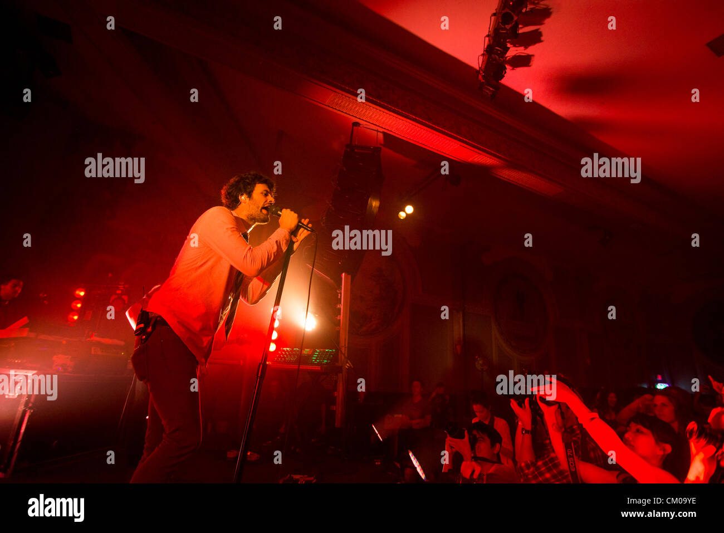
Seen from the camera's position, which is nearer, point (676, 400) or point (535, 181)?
point (676, 400)

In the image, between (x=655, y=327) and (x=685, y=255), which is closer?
(x=685, y=255)

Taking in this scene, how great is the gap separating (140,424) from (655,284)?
42.0 feet

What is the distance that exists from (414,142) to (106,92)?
152 inches

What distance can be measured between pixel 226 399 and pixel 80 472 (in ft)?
7.25

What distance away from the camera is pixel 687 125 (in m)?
4.48

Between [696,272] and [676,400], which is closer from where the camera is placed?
[676,400]

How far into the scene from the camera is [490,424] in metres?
3.36

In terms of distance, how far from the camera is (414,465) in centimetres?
301

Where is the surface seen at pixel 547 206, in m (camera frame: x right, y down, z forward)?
(3.62, -1.16, 6.50)

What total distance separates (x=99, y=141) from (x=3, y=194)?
1357mm

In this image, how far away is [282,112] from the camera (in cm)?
452

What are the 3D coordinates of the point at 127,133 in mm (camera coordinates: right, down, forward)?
(-3379, -1921, 4812)

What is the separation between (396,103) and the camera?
388 centimetres

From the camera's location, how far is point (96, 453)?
3.06 meters

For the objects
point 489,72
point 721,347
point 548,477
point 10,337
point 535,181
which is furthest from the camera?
point 721,347

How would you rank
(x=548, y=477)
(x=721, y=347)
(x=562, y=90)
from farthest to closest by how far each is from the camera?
1. (x=721, y=347)
2. (x=562, y=90)
3. (x=548, y=477)

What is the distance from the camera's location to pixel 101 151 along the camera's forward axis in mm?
4621

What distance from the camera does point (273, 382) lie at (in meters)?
5.30

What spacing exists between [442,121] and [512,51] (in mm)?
979

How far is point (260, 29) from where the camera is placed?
10.8 feet

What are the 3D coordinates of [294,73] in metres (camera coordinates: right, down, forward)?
(-0.69, -1.98, 3.41)

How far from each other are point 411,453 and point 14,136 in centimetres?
537
